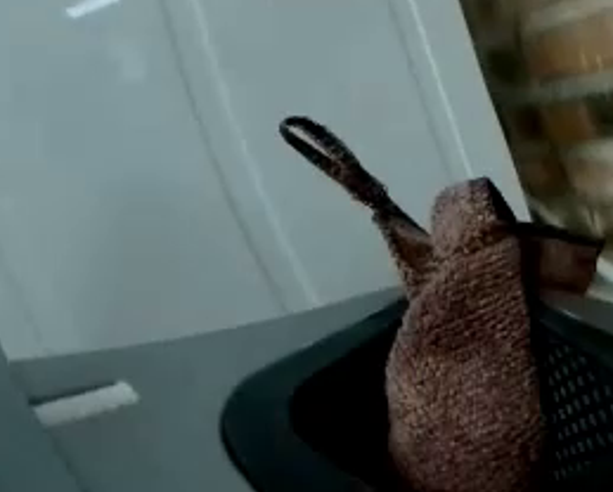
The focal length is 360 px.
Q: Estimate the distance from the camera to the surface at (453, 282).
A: approximately 7.9 cm
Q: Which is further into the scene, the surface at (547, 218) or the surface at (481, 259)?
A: the surface at (547, 218)
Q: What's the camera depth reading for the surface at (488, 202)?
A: approximately 8.4 cm
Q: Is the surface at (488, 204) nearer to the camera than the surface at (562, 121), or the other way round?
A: the surface at (488, 204)
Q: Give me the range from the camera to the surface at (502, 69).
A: approximately 26.0 cm
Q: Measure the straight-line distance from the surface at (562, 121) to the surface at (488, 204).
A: approximately 22.8 cm
